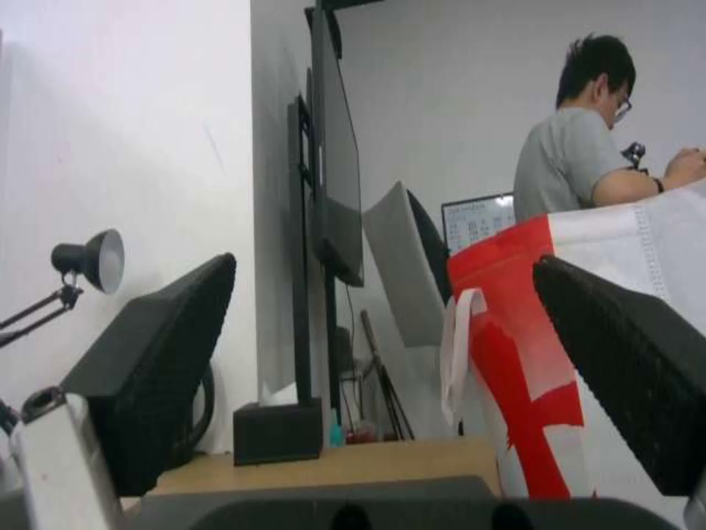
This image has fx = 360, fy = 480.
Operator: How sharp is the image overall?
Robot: Slightly soft and grainy
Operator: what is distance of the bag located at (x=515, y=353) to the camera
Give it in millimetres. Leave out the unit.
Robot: 349
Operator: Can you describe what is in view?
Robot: Two dark gripper fingers frame the view, with a red and white bag behind the right one and a desk lamp on the left. A large screen on a stand is seen from the side near the middle. A person in a grey shirt and glasses is at the upper right, facing away to the right.
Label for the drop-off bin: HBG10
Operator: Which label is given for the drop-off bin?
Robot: The drop-off bin's label is HBG10.
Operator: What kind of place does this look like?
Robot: An indoor room with plain, pale walls
